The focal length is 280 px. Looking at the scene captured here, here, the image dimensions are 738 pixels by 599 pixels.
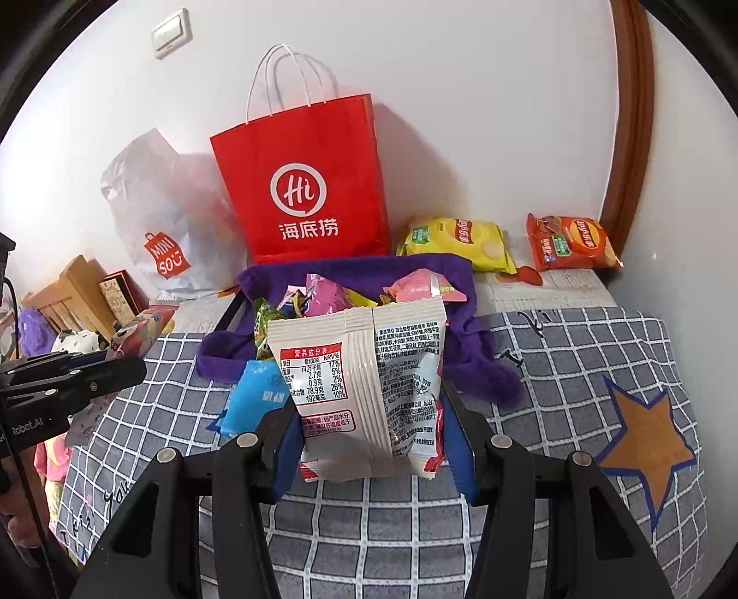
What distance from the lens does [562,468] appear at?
0.204ft

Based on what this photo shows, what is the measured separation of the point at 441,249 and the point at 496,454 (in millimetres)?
385

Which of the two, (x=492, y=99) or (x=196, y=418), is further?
(x=492, y=99)

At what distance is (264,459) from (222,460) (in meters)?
0.01

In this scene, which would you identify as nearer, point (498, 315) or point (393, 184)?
point (498, 315)

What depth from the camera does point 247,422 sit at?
220 mm

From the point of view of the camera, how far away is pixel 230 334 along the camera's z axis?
352 mm

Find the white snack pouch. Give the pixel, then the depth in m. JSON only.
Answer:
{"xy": [365, 383], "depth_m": 0.093}

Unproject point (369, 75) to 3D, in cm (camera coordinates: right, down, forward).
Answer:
(-0.9, -36.0, 31.8)

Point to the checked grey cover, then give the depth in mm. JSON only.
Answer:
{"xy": [554, 369], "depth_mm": 278}

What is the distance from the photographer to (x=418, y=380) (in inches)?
3.97

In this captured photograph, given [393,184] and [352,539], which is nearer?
[352,539]

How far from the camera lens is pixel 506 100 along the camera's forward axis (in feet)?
1.06

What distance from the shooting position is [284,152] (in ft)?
1.06

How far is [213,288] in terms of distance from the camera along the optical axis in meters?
0.47

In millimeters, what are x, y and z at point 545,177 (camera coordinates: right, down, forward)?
(312, -249, 408)

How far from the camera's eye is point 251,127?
0.963 feet

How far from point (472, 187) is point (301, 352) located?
464mm

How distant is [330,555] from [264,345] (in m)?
0.24
